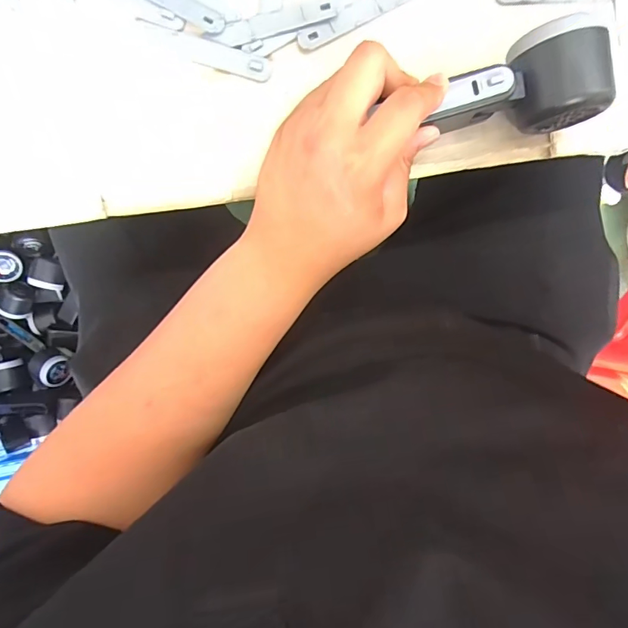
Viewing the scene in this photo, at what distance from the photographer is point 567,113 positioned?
0.926 feet

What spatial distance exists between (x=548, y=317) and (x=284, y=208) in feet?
1.089

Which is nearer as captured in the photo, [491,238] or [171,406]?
[171,406]

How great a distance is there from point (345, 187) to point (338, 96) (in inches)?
1.95

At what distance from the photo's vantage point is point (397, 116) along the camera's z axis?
0.234m

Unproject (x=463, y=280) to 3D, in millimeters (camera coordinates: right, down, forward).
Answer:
(161, -36, 475)

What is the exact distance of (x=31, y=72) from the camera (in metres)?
0.286

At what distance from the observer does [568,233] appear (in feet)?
1.522

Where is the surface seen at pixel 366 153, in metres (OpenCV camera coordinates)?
(0.027, -0.083, 0.229)

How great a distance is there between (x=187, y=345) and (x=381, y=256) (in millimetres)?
248

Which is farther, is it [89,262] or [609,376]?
[609,376]

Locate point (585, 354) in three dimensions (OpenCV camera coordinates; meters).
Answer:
(0.282, 0.042, 0.459)

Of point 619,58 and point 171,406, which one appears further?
point 619,58

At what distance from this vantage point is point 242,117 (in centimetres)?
30.4

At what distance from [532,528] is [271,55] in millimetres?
314

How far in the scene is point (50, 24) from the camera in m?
0.284

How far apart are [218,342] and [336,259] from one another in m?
0.091

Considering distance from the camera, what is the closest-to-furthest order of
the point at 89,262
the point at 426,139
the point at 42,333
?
1. the point at 426,139
2. the point at 89,262
3. the point at 42,333

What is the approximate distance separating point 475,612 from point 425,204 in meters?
0.384

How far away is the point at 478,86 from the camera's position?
26.7 centimetres

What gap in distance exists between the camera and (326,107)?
23.8 centimetres

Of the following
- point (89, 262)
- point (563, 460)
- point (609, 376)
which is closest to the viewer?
point (563, 460)

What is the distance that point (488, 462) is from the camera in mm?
248
